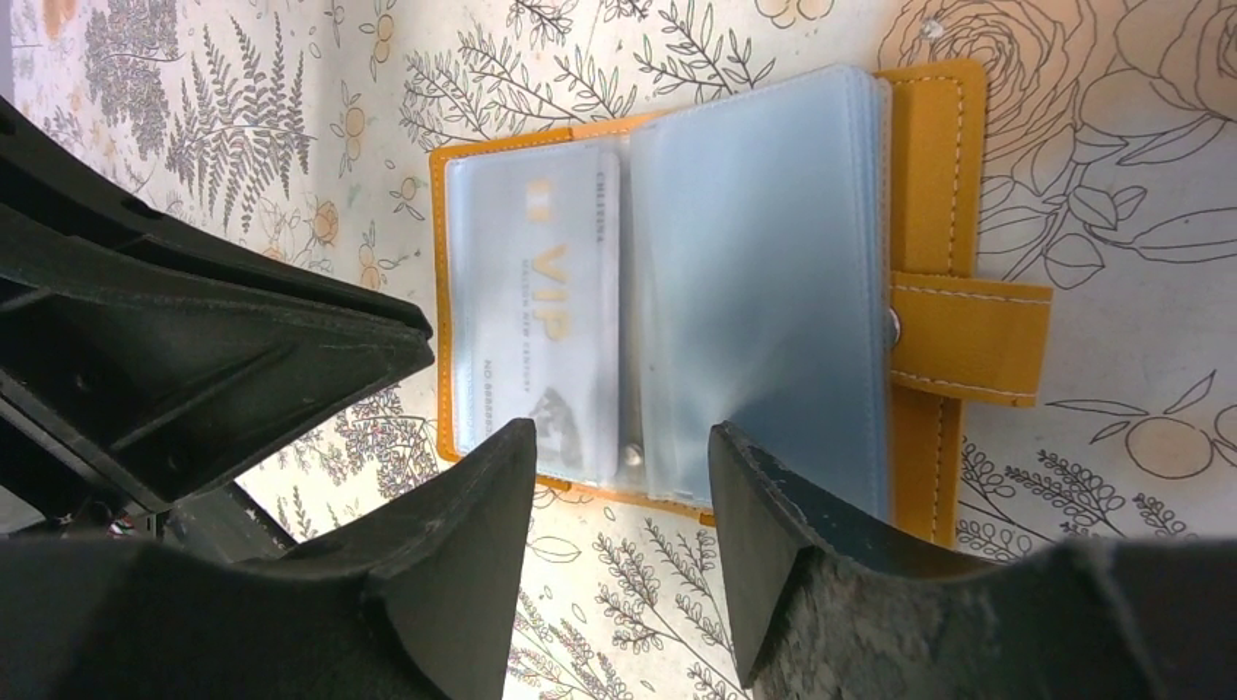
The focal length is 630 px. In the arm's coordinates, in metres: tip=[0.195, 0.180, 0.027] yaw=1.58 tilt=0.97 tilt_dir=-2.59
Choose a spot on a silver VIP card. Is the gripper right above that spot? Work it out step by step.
Silver VIP card: at (534, 196)
Going straight down, the gripper lands at: (655, 425)
Offset right in the picture ≈ -0.039 m
Offset up in the picture ≈ 0.061 m
Picture right, in the arm's axes = (cos(yaw), sin(yaw)) = (cos(1.58), sin(1.58)) = (-0.009, 1.000)
Picture up, in the arm's axes = (-sin(yaw), cos(yaw)) = (-1.000, -0.009)
Move = offset right × picture right + offset up × picture up = -0.039 × (-0.009, 1.000) + 0.061 × (-1.000, -0.009) = (-0.061, -0.040) m
Target = tip + move = (0.195, 0.180) + (-0.061, -0.040) = (0.134, 0.140) m
Distance to move = √((-0.061)² + (-0.040)²) = 0.073 m
Lined up (within 0.02 m)? 0.073 ≥ 0.02, so no
